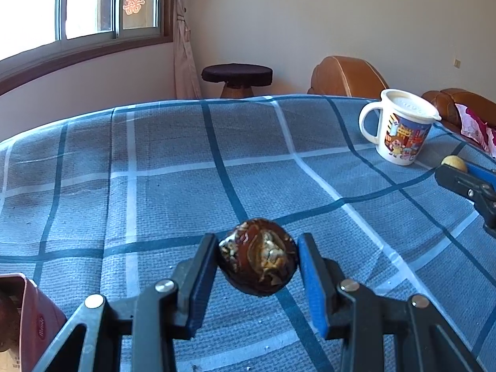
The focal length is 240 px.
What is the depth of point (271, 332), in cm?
13.4
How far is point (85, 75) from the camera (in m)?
1.041
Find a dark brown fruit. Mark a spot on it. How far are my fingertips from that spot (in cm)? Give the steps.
Where the fingertips would meet: pixel (256, 241), depth ≈ 13.1 cm
Dark brown fruit: pixel (258, 259), depth ≈ 10.4 cm
Forward = object depth − fingertip depth = 10.4 − 13.1 = -2.7 cm
Right of the fingertips ≈ 0.1 cm
Down from the fingertips ≈ 0.1 cm
Distance = √(forward² + right² + down²) = √((-2.7)² + 0.1² + 0.1²) = 2.7 cm
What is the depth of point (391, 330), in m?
0.060
